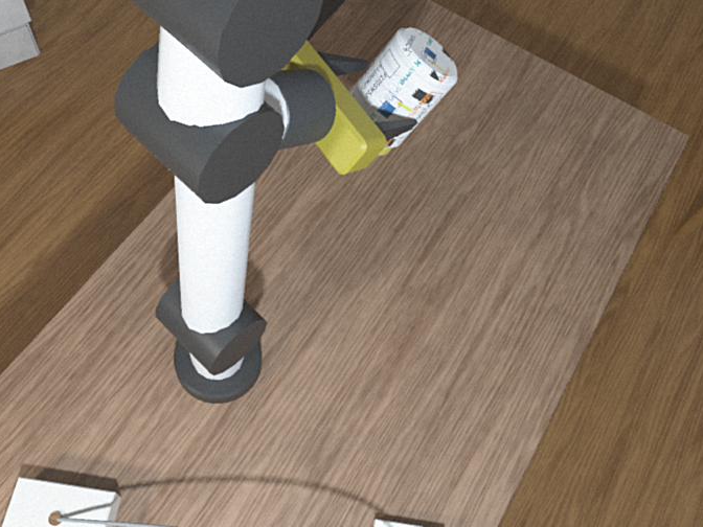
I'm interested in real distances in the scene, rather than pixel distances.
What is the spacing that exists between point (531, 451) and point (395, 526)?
0.237 metres

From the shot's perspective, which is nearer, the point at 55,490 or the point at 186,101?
the point at 186,101

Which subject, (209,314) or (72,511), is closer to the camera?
(209,314)

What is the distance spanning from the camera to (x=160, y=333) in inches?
42.31

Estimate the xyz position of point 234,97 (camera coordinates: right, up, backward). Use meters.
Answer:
(-0.086, 0.122, -0.529)

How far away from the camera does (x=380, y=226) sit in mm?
1199

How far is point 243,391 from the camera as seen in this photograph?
1.024 m

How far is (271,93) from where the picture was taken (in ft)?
2.055

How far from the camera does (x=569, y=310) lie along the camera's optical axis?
1165mm

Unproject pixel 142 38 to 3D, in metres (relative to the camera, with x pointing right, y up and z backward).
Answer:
(-0.624, 0.674, -2.142)

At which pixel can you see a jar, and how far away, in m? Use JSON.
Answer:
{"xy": [405, 81], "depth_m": 0.798}

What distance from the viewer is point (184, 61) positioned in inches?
19.70

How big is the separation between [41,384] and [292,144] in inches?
23.26

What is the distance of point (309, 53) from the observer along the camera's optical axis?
0.735 metres

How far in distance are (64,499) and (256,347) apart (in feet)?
1.042

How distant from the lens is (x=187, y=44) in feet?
1.538

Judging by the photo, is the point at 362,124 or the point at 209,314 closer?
the point at 362,124

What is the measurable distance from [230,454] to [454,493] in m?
0.320
